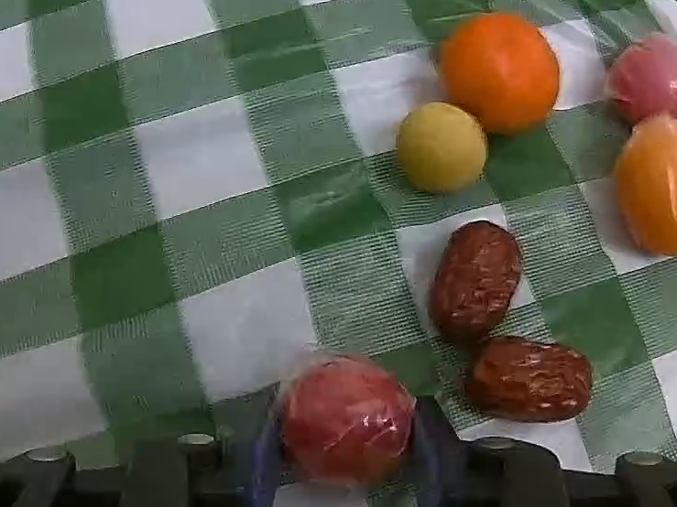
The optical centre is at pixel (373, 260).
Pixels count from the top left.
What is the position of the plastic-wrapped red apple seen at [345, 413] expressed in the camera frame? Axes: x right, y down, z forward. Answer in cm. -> (0.0, 3.3, 13.3)
